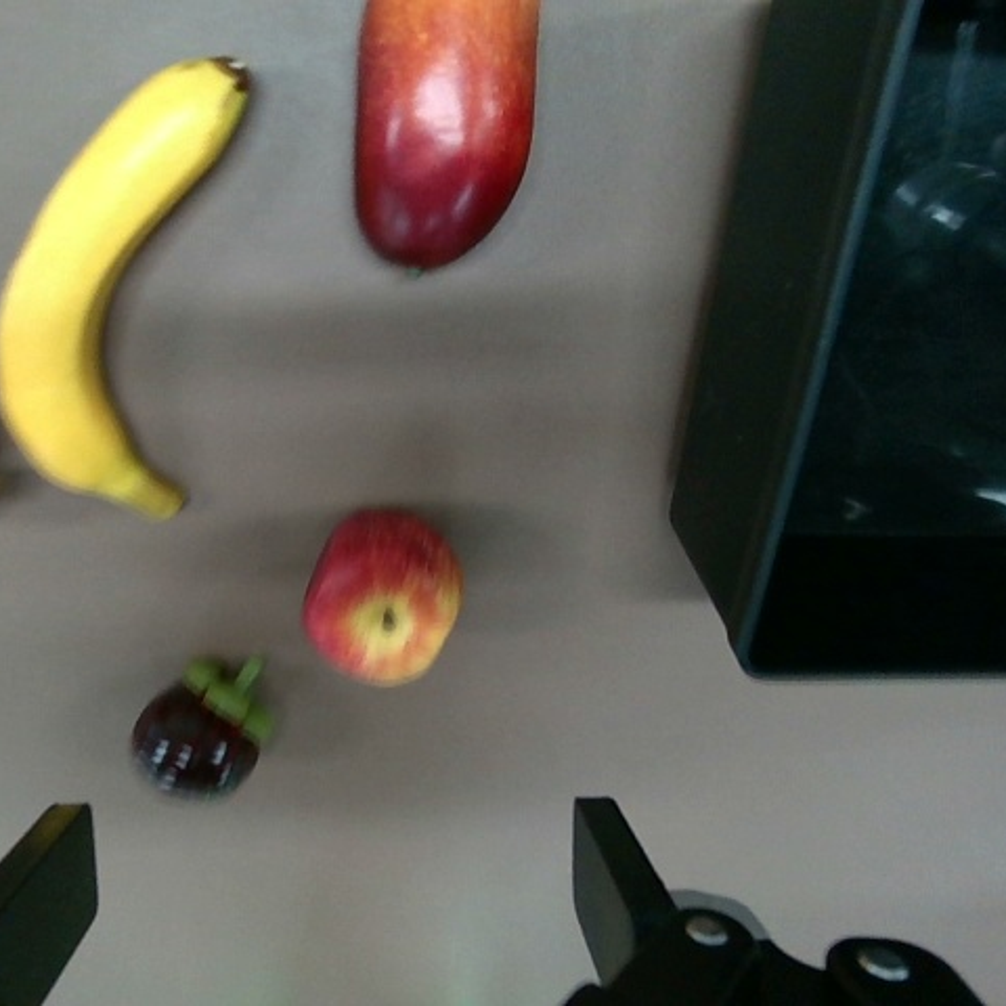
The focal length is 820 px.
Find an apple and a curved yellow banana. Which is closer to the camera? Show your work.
Apple: at (386, 585), depth ≈ 33.8 cm
Curved yellow banana: at (166, 135), depth ≈ 29.1 cm
Comparison: 29.1 < 33.8
Closer to the camera: curved yellow banana
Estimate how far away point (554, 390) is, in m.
0.36
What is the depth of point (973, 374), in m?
0.36
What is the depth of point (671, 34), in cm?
30.8
